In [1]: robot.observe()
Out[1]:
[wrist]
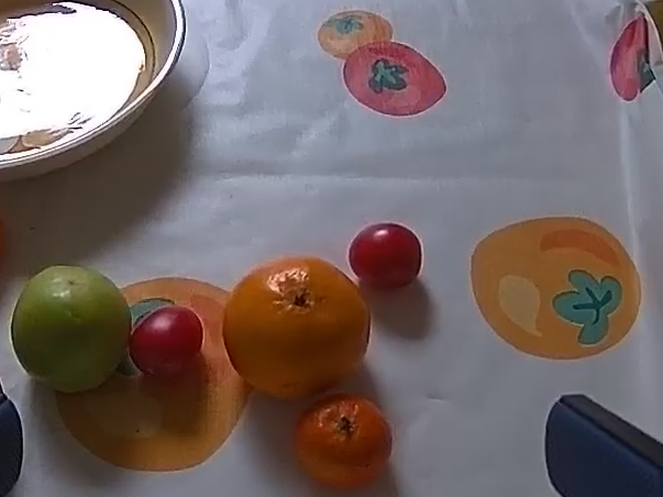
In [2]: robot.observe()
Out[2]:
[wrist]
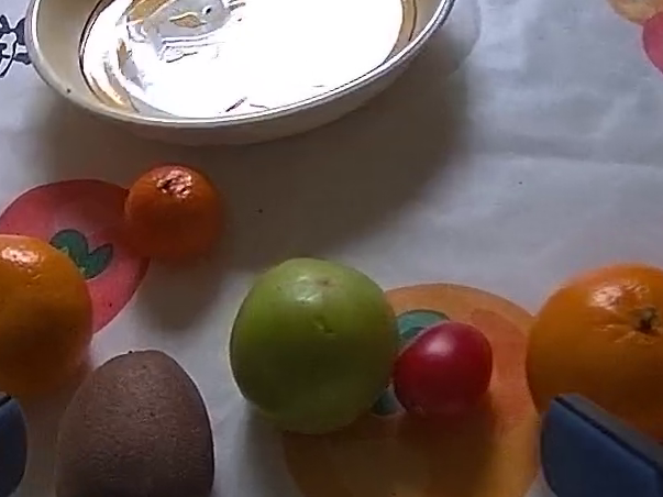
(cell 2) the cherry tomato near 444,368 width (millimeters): 31
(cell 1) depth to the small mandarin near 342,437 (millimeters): 312
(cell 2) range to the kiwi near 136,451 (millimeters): 227
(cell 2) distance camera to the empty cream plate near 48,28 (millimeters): 375
